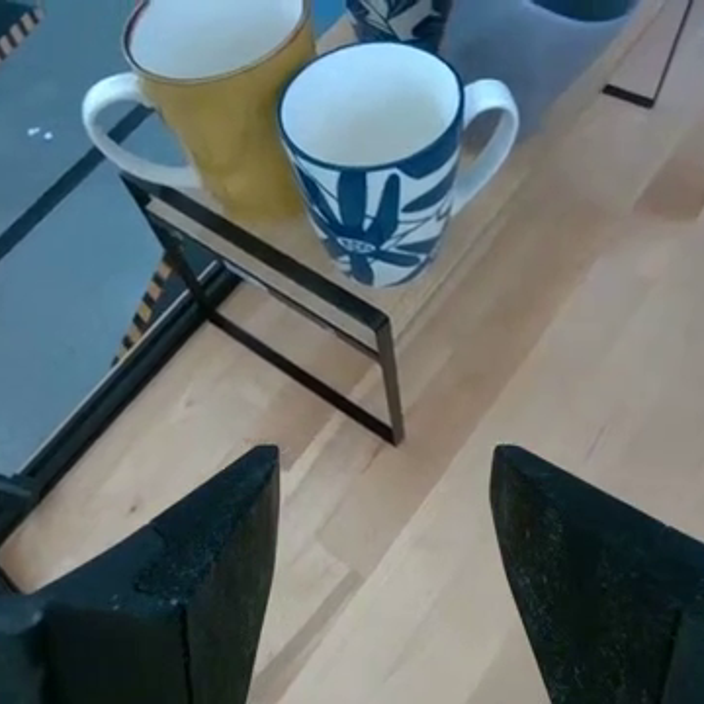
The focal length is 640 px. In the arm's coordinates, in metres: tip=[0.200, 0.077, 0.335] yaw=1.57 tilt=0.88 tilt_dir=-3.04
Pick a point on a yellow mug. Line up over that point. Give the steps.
Yellow mug: at (216, 51)
Where the gripper would land: (404, 654)
Gap right in the picture ≈ -0.075 m
Gap up in the picture ≈ 0.252 m
Picture right, in the arm's axes = (cos(yaw), sin(yaw)) = (cos(1.57), sin(1.57)) = (0.001, 1.000)
Picture up, in the arm's axes = (-sin(yaw), cos(yaw)) = (-1.000, 0.001)
Move = gap right × picture right + gap up × picture up = -0.075 × (0.001, 1.000) + 0.252 × (-1.000, 0.001) = (-0.252, -0.075) m
Target = tip + move = (0.200, 0.077) + (-0.252, -0.075) = (-0.052, 0.002) m
Distance to move = √((-0.252)² + (-0.075)²) = 0.263 m
Already lined up (within 0.02 m)? 0.263 ≥ 0.02, so no
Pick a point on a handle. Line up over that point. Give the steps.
Handle: at (116, 88)
Where the gripper would land: (404, 654)
Gap right in the picture ≈ -0.130 m
Gap up in the picture ≈ 0.246 m
Picture right, in the arm's axes = (cos(yaw), sin(yaw)) = (cos(1.57), sin(1.57)) = (0.001, 1.000)
Picture up, in the arm's axes = (-sin(yaw), cos(yaw)) = (-1.000, 0.001)
Move = gap right × picture right + gap up × picture up = -0.130 × (0.001, 1.000) + 0.246 × (-1.000, 0.001) = (-0.246, -0.130) m
Target = tip + move = (0.200, 0.077) + (-0.246, -0.130) = (-0.046, -0.053) m
Distance to move = √((-0.246)² + (-0.130)²) = 0.278 m
Already lined up (within 0.02 m)? 0.278 ≥ 0.02, so no
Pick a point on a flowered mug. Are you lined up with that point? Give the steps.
Flowered mug: at (378, 106)
Where the gripper would land: (404, 654)
Gap right in the picture ≈ 0.004 m
Gap up in the picture ≈ 0.203 m
Picture right, in the arm's axes = (cos(yaw), sin(yaw)) = (cos(1.57), sin(1.57)) = (0.001, 1.000)
Picture up, in the arm's axes = (-sin(yaw), cos(yaw)) = (-1.000, 0.001)
Move = gap right × picture right + gap up × picture up = 0.004 × (0.001, 1.000) + 0.203 × (-1.000, 0.001) = (-0.203, 0.004) m
Target = tip + move = (0.200, 0.077) + (-0.203, 0.004) = (-0.003, 0.081) m
Distance to move = √((-0.203)² + 0.004²) = 0.203 m
Lined up (within 0.02 m)? 0.203 ≥ 0.02, so no
